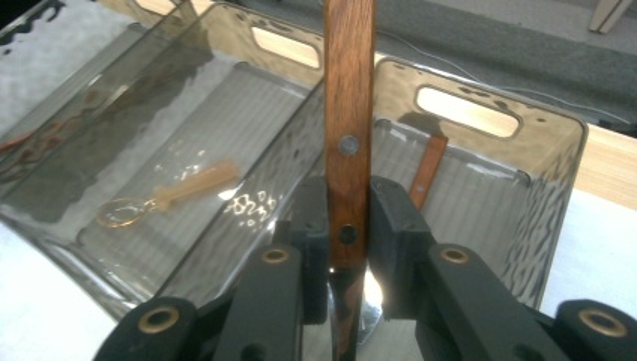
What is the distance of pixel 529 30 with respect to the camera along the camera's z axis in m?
1.350

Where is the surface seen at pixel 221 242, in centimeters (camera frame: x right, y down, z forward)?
(-6.9, 4.4, 23.3)

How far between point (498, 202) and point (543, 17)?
1532 millimetres

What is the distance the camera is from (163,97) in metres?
0.329

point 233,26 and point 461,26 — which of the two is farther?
point 461,26

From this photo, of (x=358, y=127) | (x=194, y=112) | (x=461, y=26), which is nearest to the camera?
(x=358, y=127)

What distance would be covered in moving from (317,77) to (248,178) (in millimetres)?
161

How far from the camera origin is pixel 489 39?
4.670 feet

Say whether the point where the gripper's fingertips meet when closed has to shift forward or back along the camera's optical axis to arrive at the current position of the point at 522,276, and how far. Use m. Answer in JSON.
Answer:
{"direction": "forward", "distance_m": 0.094}

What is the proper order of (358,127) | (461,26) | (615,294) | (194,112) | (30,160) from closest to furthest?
(358,127), (615,294), (30,160), (194,112), (461,26)

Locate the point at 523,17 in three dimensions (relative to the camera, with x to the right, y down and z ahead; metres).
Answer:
(0.879, -0.698, 1.386)

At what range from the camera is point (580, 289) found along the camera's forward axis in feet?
0.806

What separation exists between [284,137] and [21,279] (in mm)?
269

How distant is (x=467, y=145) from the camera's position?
297 mm

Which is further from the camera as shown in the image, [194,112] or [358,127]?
[194,112]

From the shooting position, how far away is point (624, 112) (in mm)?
1189

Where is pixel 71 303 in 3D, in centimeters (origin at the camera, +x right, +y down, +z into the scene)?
(-20.8, 10.3, 27.3)

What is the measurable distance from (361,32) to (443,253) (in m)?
0.056

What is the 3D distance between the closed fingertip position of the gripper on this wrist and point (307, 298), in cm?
4.6

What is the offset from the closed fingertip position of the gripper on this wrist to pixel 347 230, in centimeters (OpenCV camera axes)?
(-0.1, 0.7, -2.5)

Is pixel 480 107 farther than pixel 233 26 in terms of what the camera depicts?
No

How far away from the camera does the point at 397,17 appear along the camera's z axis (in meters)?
1.528

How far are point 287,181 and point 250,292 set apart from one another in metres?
0.231

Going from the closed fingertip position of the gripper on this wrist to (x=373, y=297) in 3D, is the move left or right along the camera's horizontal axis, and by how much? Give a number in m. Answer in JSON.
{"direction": "right", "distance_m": 0.034}

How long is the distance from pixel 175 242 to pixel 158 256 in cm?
1.7

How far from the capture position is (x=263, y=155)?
0.233 m

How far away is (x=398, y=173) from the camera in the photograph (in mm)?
300
